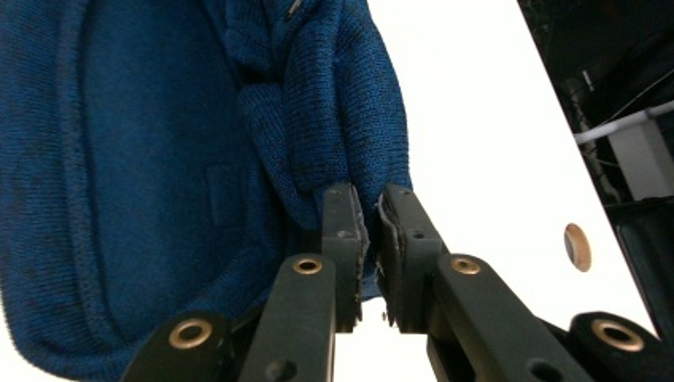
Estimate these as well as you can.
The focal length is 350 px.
I'm trying to tell which is farther from the camera, the garment near (159, 159) or point (374, 46). Write NOT_FOUND for anything that's not in the picture.

The garment near (159, 159)

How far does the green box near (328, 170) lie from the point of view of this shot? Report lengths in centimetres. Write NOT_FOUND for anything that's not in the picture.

NOT_FOUND

